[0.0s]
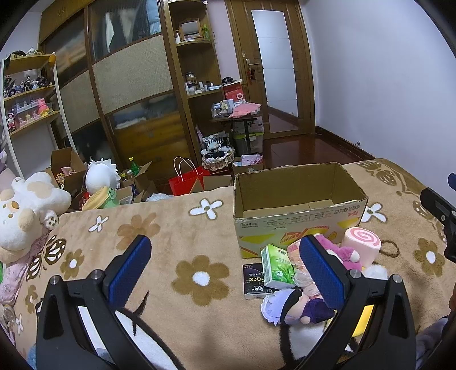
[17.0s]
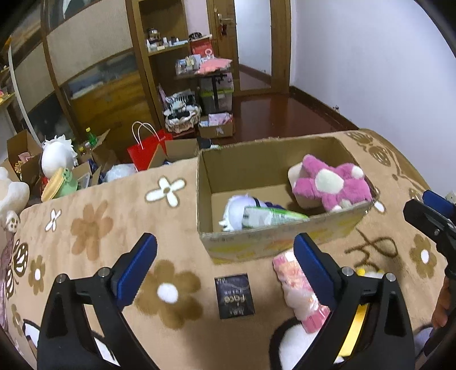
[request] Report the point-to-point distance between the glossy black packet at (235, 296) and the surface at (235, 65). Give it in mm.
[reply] 1947
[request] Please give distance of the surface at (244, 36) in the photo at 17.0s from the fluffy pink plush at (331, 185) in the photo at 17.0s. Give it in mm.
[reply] 1915
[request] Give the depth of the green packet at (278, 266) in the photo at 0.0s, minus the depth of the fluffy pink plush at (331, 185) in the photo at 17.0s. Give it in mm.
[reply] 41
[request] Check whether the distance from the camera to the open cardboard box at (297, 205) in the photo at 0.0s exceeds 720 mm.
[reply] No
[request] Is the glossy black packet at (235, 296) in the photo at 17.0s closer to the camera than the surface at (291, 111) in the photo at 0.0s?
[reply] Yes
